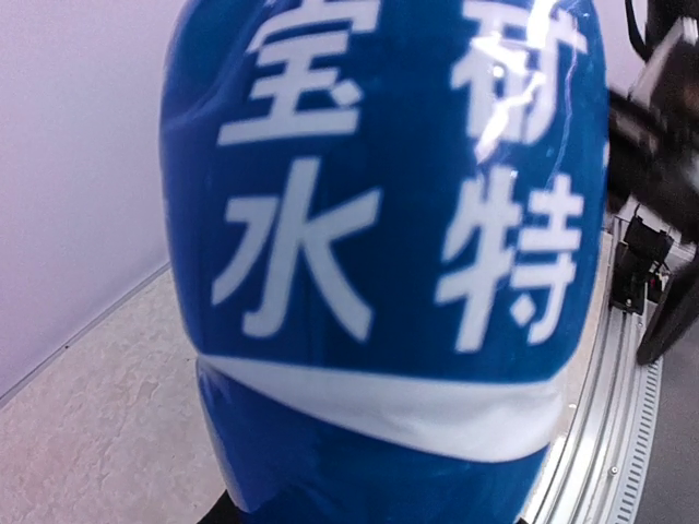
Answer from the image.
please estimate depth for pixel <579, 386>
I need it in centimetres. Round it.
Seen from the camera, pixel <579, 386> lies at a depth of 45 centimetres.
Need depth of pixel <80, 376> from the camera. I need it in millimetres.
Along the camera's viewing axis, pixel <80, 376> is 486 millimetres out.
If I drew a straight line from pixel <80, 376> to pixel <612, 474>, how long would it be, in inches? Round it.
As the crow flies, pixel <80, 376> to pixel <612, 474> is 30 inches.
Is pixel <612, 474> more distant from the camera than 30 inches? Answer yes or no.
No
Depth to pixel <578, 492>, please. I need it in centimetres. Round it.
Pixel <578, 492> sits 34 centimetres from the camera.
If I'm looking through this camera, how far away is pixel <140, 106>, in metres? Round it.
The estimated depth of pixel <140, 106> from the camera is 0.54 metres.
